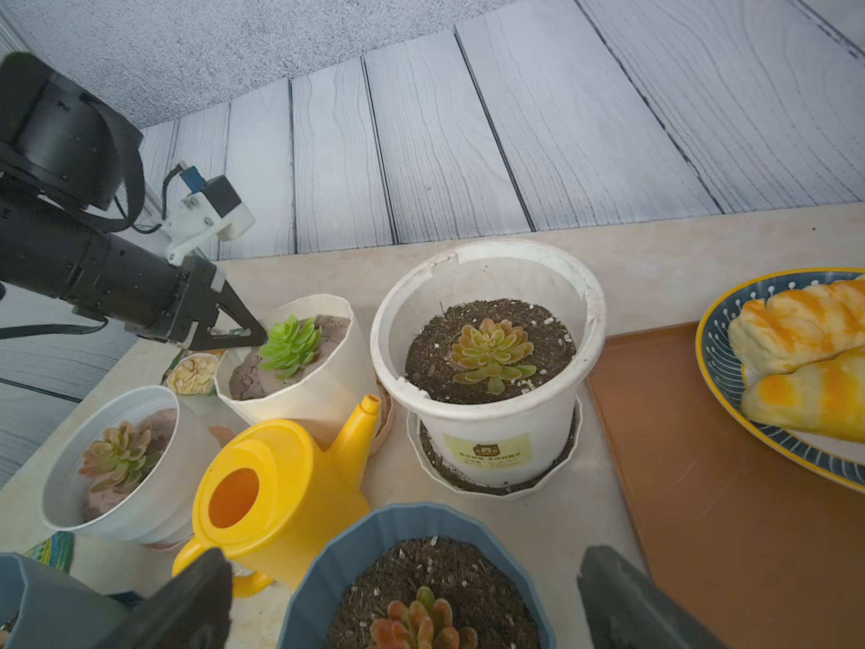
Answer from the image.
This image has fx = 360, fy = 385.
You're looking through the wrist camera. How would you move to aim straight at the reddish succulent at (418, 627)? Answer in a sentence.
Go 0.4 cm to the right and 11.8 cm down.

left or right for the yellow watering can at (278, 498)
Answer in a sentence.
I'd say left.

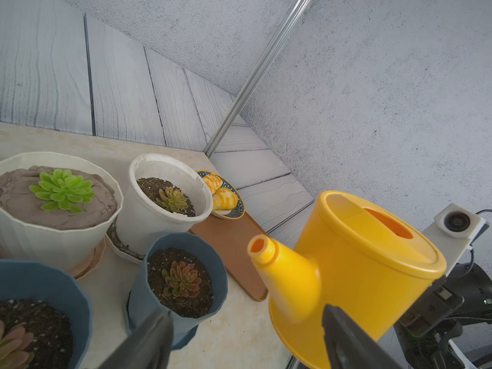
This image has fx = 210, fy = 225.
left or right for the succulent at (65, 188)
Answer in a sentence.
I'd say left.

